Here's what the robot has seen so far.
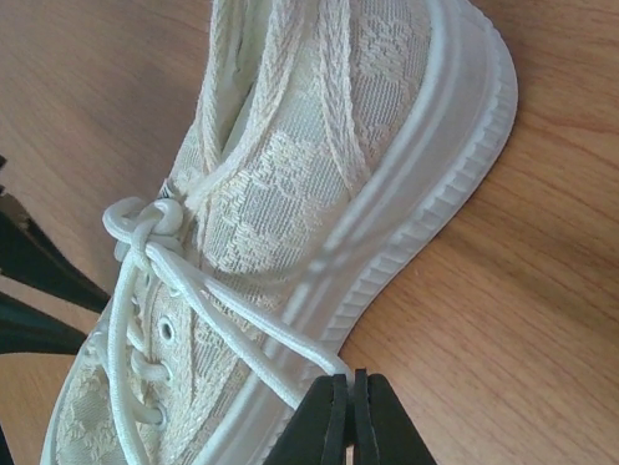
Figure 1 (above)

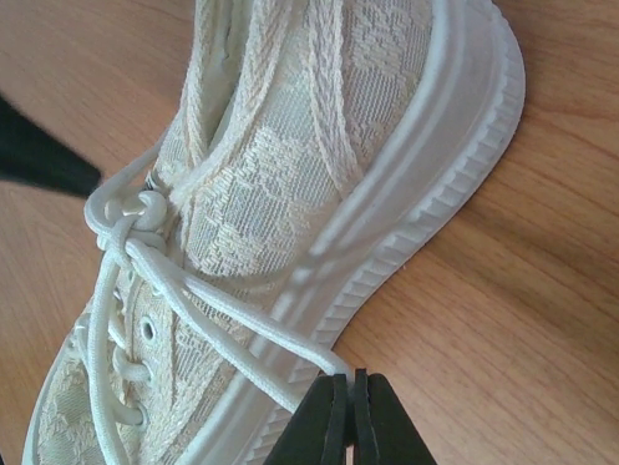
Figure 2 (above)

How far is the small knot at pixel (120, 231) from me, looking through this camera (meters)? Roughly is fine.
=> That's 0.14 meters.
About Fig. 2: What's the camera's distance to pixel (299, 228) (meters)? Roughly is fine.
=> Close to 0.13 meters.
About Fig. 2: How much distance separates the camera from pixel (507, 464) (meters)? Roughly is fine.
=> 0.13 meters.
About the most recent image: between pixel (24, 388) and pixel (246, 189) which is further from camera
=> That's pixel (24, 388).
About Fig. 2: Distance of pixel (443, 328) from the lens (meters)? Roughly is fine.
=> The depth is 0.15 meters.
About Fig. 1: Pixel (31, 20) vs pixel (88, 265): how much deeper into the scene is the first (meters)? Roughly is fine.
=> Depth difference is 0.14 meters.
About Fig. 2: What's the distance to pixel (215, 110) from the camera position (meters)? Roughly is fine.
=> I'd estimate 0.13 meters.
